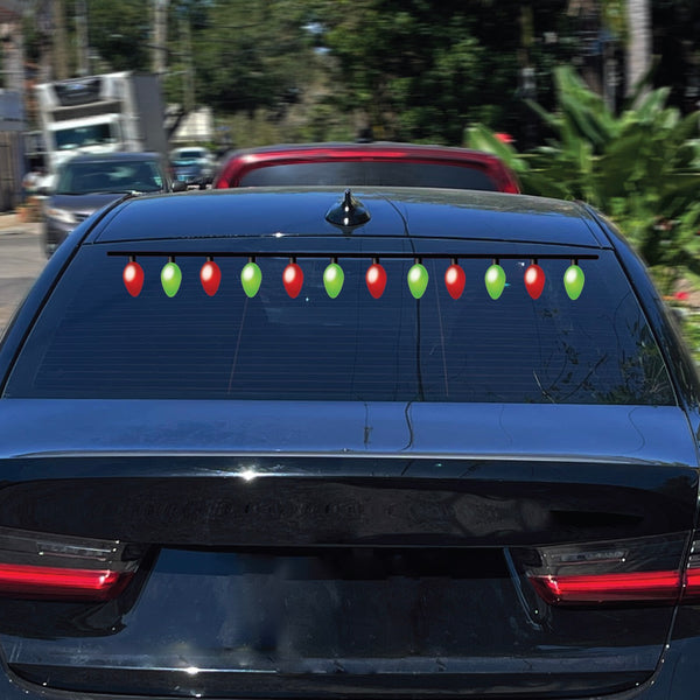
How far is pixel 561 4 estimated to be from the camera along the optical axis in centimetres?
2436

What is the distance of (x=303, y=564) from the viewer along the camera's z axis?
7.68ft

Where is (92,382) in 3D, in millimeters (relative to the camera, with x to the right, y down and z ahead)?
(-565, 71, 2801)

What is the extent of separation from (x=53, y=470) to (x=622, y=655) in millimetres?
1106

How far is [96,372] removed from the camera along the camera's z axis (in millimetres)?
2836

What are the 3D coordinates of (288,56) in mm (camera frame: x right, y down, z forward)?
(-2652, -12702, 55156)

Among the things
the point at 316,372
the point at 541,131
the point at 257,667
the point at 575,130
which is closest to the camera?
the point at 257,667

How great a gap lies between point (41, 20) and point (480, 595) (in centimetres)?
4260

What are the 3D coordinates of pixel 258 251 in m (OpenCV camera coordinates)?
(-0.23, -0.25, 3.23)

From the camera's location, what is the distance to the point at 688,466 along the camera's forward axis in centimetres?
242

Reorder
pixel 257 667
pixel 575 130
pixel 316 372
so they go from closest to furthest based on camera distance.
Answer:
pixel 257 667 → pixel 316 372 → pixel 575 130

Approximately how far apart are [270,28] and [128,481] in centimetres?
5324

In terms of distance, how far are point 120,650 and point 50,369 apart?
2.51ft

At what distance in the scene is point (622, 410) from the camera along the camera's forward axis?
2.68 m

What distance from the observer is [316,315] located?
3.05 meters

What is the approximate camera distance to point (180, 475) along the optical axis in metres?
2.35

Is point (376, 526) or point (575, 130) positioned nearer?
point (376, 526)

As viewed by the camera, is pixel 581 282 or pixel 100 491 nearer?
pixel 100 491

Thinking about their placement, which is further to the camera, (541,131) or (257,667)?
(541,131)

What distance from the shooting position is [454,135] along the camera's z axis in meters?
24.5

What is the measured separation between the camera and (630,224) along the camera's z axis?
972 cm

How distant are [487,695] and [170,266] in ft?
4.60

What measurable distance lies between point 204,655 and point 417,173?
18.4ft
